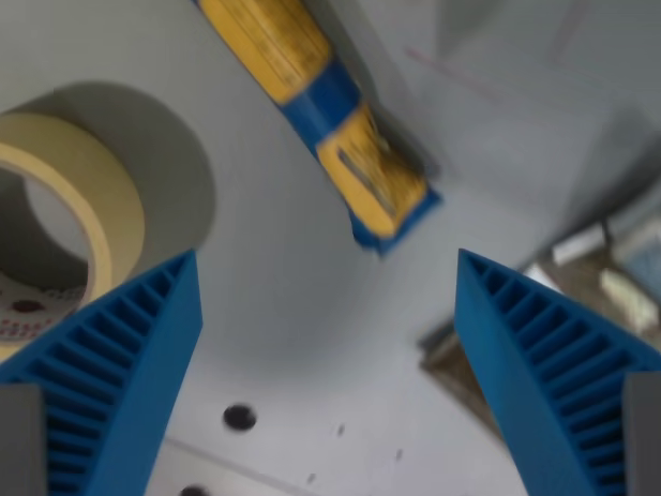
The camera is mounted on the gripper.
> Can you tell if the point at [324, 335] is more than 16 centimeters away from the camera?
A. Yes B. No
A. Yes
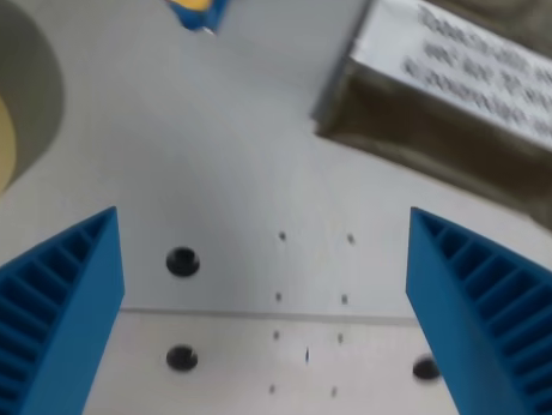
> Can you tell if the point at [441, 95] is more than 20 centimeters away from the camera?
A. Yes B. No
A. Yes
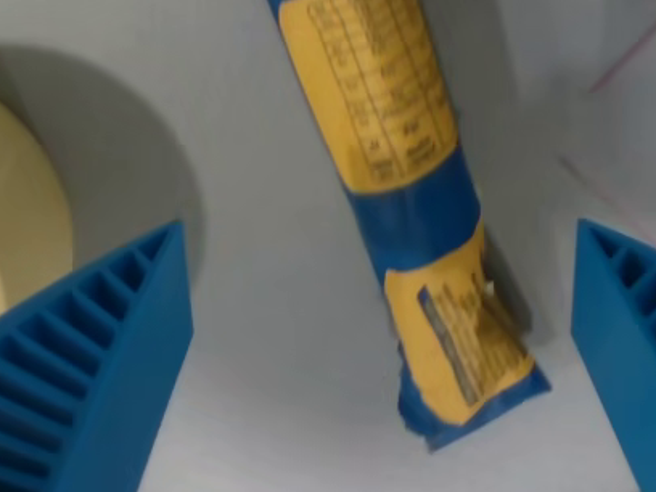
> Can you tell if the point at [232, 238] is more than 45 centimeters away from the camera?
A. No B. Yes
A. No
